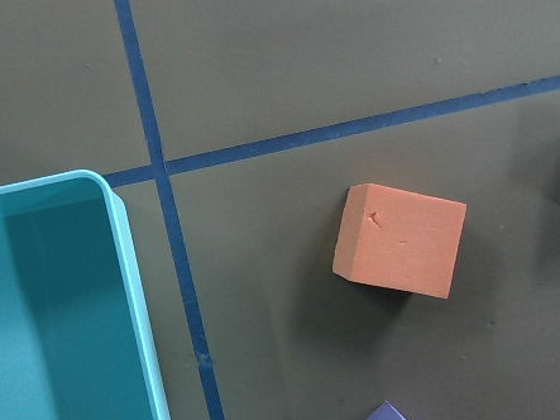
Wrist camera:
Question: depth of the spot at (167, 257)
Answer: roughly 40.1cm

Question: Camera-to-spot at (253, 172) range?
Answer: roughly 40.7cm

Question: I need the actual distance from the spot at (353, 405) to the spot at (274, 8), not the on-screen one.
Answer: roughly 28.3cm

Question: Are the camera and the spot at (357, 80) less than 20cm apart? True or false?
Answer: false

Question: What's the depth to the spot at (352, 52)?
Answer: roughly 41.5cm

